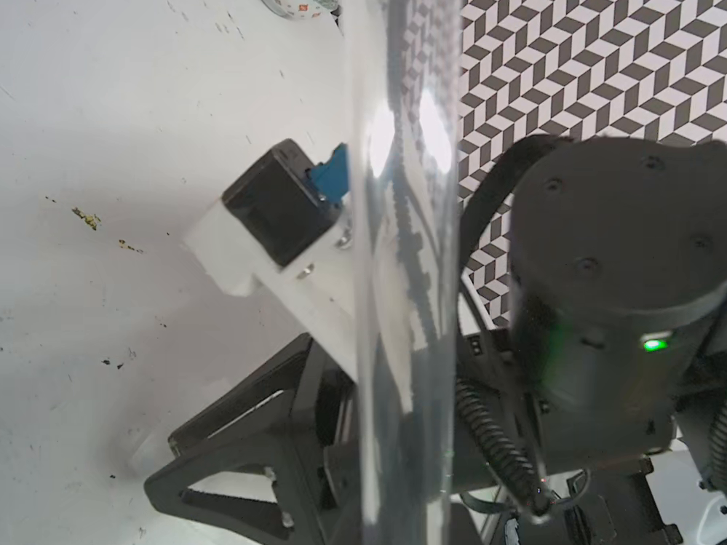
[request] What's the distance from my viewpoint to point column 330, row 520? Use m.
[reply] 0.18 m.
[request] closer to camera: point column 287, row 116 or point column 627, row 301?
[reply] Point column 627, row 301.
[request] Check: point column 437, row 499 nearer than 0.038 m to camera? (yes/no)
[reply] No.
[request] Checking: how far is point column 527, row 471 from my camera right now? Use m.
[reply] 0.14 m.
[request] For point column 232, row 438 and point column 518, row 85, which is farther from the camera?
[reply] Point column 518, row 85.
